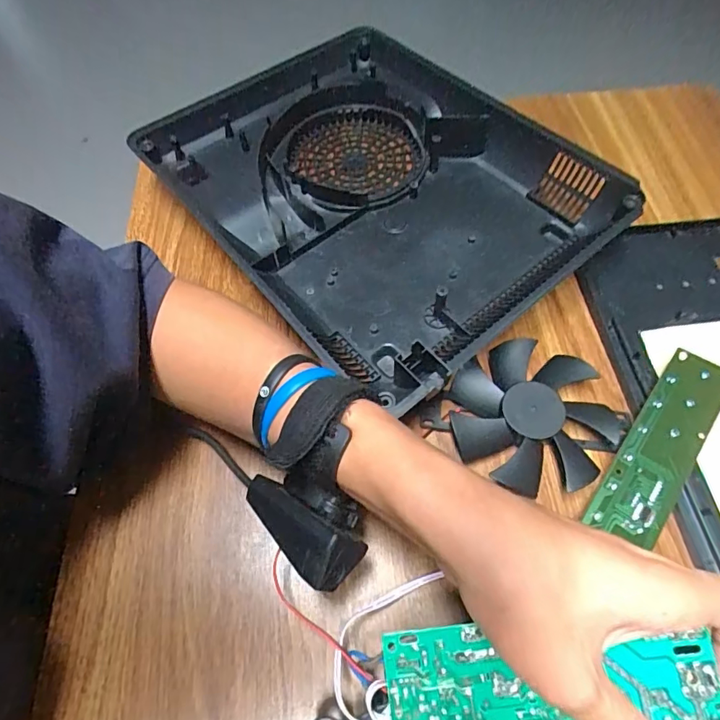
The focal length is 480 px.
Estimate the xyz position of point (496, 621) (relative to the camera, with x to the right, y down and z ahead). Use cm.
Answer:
(5.4, 10.3, 19.0)

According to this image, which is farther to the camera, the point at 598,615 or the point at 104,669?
the point at 104,669

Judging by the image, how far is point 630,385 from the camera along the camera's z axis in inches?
13.69

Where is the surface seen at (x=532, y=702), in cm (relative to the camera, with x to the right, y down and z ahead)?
(7.7, 15.3, 21.6)

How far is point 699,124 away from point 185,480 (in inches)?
22.41

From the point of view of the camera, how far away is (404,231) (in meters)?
0.41

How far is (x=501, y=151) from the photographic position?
44.2 cm

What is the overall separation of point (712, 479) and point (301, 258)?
32.2 centimetres

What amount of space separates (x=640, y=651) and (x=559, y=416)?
0.13m

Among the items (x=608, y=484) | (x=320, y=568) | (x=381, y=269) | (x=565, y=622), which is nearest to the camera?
(x=565, y=622)

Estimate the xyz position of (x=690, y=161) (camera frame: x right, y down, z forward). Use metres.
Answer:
(0.313, -0.188, 0.458)

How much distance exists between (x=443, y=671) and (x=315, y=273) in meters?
0.28

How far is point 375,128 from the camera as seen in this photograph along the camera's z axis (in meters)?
0.48

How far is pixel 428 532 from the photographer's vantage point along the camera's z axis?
7.78 inches

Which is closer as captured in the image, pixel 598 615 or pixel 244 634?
pixel 598 615

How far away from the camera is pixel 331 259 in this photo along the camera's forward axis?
1.283 ft

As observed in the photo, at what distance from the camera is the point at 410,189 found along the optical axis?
42.4 centimetres

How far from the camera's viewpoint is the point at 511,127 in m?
0.42

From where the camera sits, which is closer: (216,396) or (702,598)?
(702,598)

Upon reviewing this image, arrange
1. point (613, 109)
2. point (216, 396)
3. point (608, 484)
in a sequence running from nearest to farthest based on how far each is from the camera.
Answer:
point (216, 396)
point (608, 484)
point (613, 109)

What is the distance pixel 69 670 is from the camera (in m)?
0.27

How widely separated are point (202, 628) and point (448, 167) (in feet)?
1.34

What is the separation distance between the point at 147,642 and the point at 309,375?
0.18 metres
